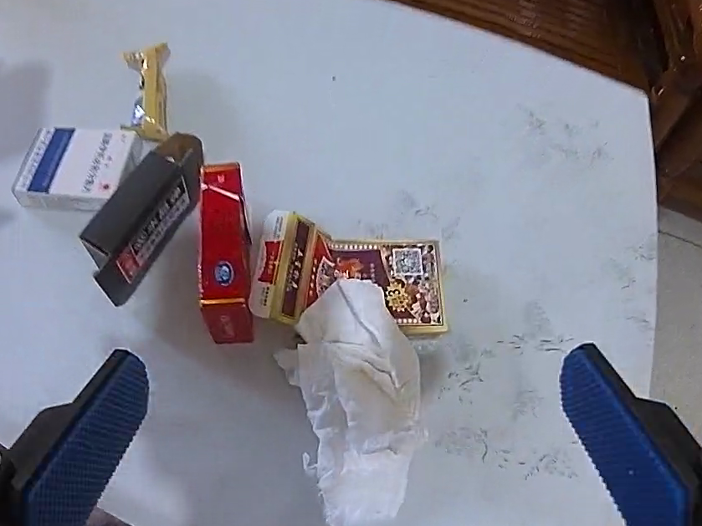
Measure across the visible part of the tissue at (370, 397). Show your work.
Real span ≈ 6.0 cm
Endpoints: (308, 413), (419, 385)
Span in pixels = √((419 - 308)² + (413 - 385)²) = 114 px
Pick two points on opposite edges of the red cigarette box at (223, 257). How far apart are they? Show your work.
Real span ≈ 10.0 cm
Endpoints: (220, 164), (227, 342)
Span in pixels = √((227 - 220)² + (342 - 164)²) = 178 px
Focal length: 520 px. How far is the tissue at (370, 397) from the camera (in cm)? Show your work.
Distance = focal length × real span / span in pixels = 520 × 6.0 / 114 = 27.4 cm
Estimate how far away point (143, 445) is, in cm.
24.8
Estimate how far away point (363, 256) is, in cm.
30.7
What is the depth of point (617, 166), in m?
0.398
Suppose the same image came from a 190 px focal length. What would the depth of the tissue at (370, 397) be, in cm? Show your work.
Distance = focal length × real span / span in pixels = 190 × 6.0 / 114 = 10.0 cm
